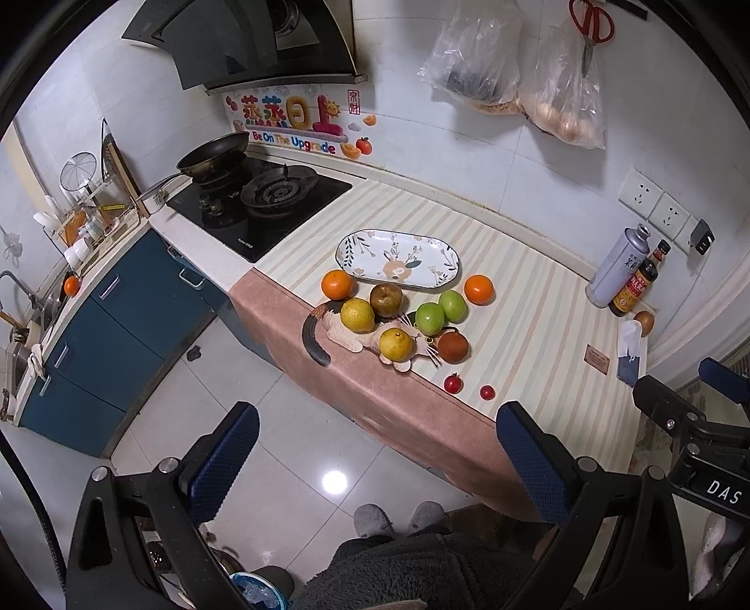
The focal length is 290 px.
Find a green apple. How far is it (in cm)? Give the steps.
Pixel: (451, 301)
Edges: (446, 291), (460, 319)
Apparent size = sqrt((460 - 446)**2 + (319 - 291)**2) = 31 px
Physical size ~ 6.1 cm
Depth = focal length * physical size / apparent size = 290 * 6.1 / 31 = 57.1 cm
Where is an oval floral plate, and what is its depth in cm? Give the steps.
Pixel: (376, 255)
Edges: (336, 249), (459, 266)
Apparent size = sqrt((459 - 336)**2 + (266 - 249)**2) = 124 px
Physical size ~ 28.2 cm
Depth = focal length * physical size / apparent size = 290 * 28.2 / 124 = 66.0 cm
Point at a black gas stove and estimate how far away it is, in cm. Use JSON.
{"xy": [212, 204], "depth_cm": 77.7}
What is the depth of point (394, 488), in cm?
106.7
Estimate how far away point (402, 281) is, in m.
0.62
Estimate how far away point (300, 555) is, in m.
0.89
